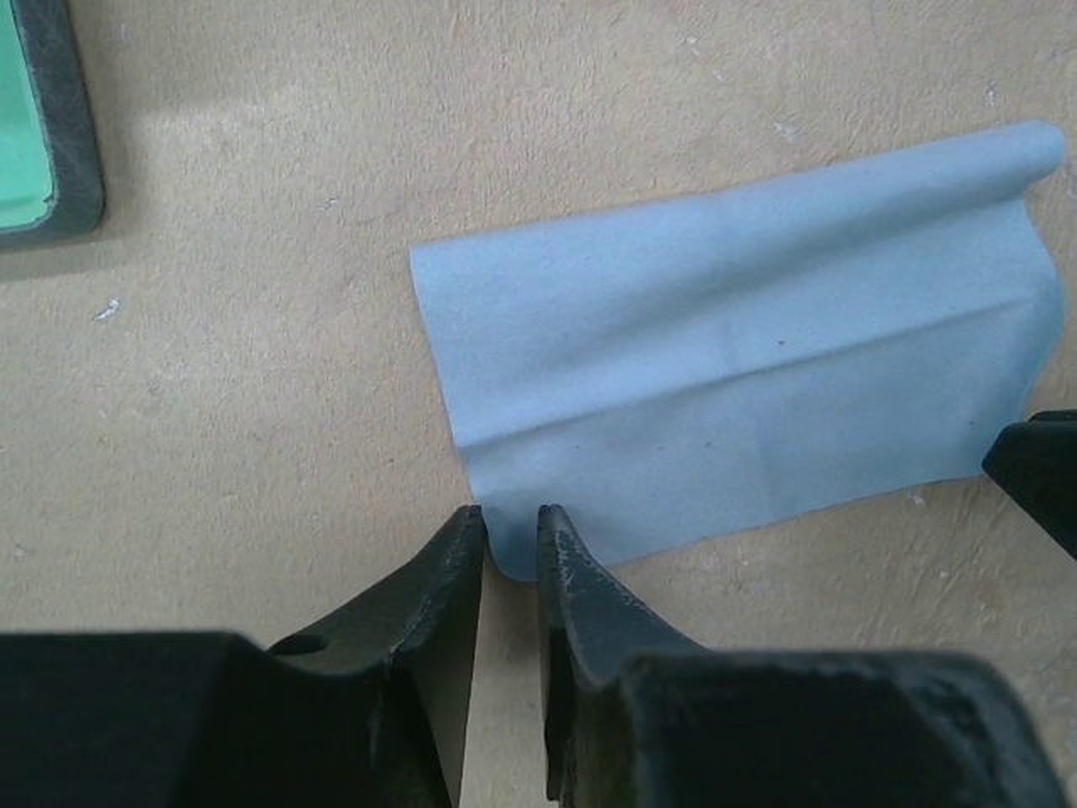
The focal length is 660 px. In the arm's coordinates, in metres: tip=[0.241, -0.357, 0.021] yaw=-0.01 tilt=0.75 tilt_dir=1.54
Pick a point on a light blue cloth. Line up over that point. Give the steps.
Light blue cloth: pixel (690, 369)
Spot straight below the gripper: (511, 515)
Gap right in the picture: about 0.041 m
Gap up in the picture: about 0.034 m
Picture right, in the arm's axes = (cos(yaw), sin(yaw)) = (cos(-0.01), sin(-0.01)) = (1.000, -0.010)
Picture up, in the arm's axes = (-sin(yaw), cos(yaw)) = (0.010, 1.000)
Move = gap right * picture right + gap up * picture up = 0.041 * (1.000, -0.010) + 0.034 * (0.010, 1.000) = (0.041, 0.034) m
Target = tip + move = (0.241, -0.357) + (0.041, 0.034) = (0.282, -0.323) m
Distance to move = sqrt(0.041^2 + 0.034^2) = 0.053 m
Already lined up (within 0.02 m)? 0.053 >= 0.02, so no
